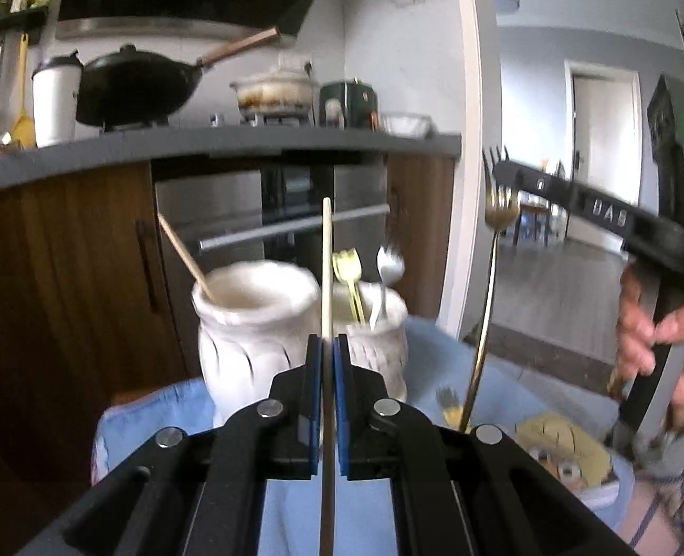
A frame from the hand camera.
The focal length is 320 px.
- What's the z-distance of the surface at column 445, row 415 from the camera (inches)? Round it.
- 12 in
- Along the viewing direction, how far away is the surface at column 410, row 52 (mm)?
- 1066 mm
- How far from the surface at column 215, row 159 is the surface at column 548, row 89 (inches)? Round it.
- 142 in
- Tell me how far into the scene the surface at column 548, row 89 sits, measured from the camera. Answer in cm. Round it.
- 250 cm
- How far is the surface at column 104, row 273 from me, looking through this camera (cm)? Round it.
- 40 cm
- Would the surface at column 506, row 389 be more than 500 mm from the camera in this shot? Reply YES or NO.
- NO
